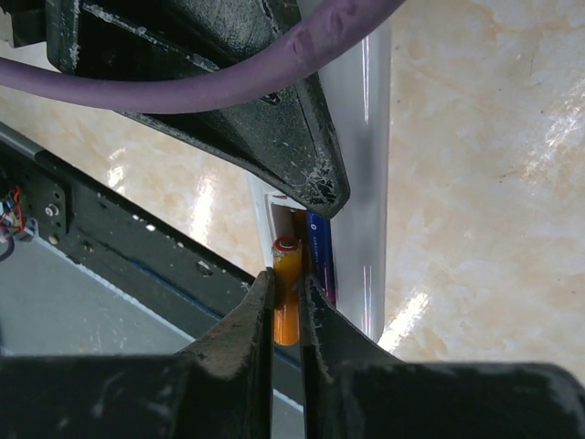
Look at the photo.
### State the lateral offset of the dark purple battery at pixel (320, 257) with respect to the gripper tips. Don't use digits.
Right eleven millimetres

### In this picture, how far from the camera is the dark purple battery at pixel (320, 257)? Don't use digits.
One hundred thirty-five millimetres

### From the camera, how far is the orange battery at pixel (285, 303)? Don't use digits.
One hundred thirty-eight millimetres

